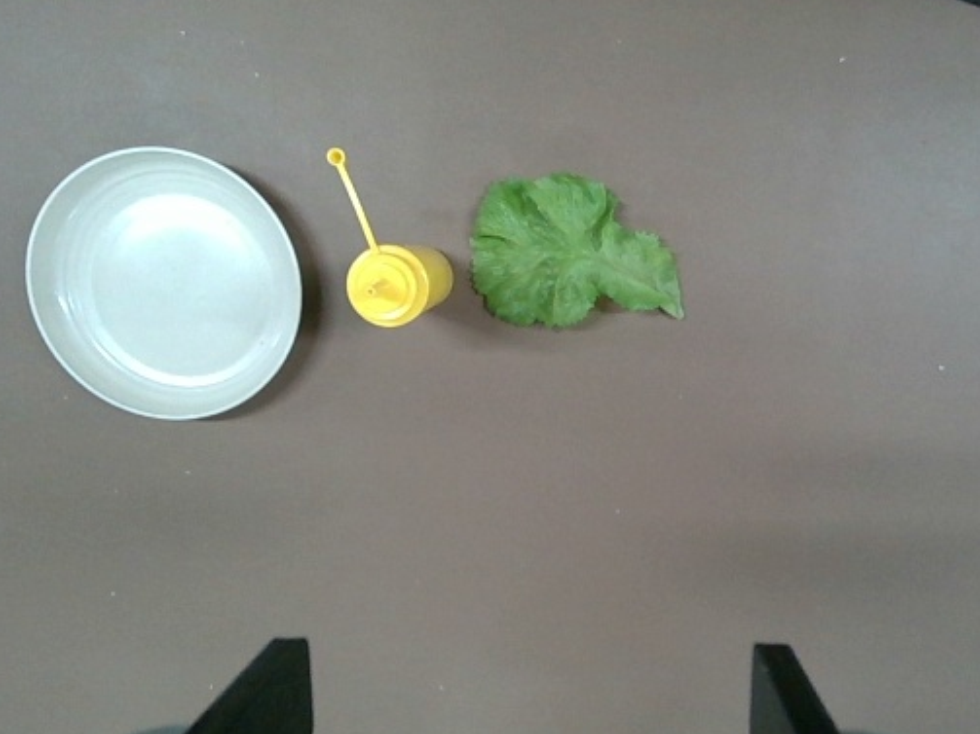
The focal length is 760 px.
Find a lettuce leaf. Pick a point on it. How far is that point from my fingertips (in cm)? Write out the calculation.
Where the fingertips would meet: pixel (537, 661), depth: about 16.4 cm
Lettuce leaf: pixel (567, 254), depth: about 56.6 cm
Forward = object depth - fingertip depth = 56.6 - 16.4 = 40.2 cm
Right of the fingertips: about -0.4 cm
Down from the fingertips: about -15.9 cm
Distance = sqrt(forward^2 + right^2 + down^2) = sqrt(40.2^2 + (-0.4)^2 + (-15.9)^2) = 43.2 cm
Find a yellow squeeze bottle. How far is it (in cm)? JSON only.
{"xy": [398, 283], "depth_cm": 42.8}
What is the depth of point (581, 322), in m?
0.586
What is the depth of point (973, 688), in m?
0.646
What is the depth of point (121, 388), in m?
0.567
